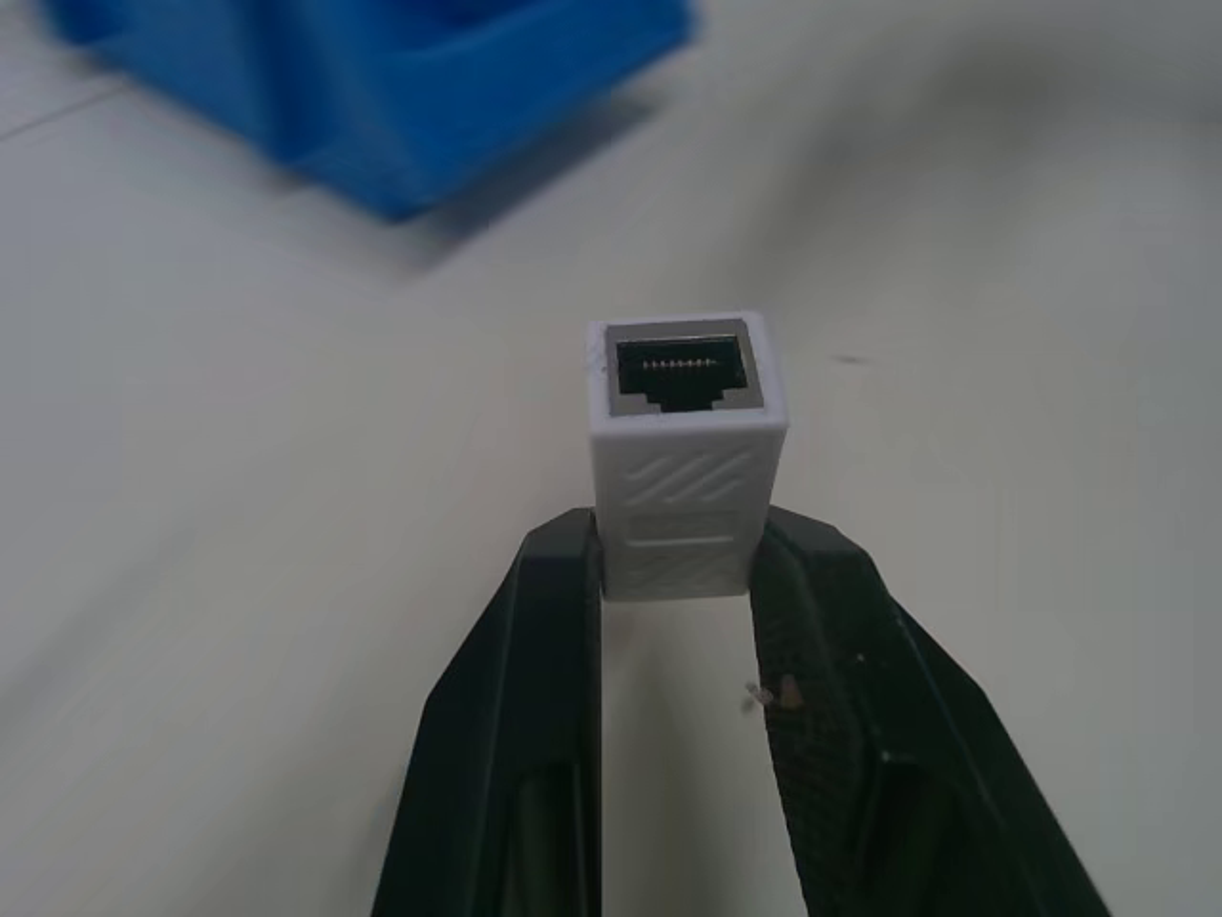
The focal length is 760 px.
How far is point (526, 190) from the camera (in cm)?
21.8
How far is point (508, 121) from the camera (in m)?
0.194
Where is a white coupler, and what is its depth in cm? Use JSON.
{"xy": [682, 442], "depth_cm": 8.1}
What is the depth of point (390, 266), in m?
0.194
